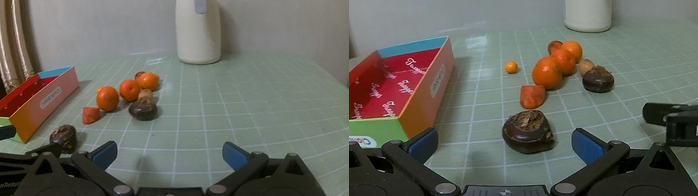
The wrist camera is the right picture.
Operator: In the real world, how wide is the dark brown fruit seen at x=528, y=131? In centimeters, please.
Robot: About 4.3 cm.
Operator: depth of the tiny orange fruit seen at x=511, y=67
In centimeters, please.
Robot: About 32.1 cm.
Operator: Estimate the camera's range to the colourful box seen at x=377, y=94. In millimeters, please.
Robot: About 314 mm.
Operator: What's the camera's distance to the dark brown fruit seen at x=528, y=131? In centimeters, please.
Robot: About 17.4 cm.
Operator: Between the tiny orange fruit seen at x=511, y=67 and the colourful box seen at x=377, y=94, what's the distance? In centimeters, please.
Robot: About 24.2 cm.
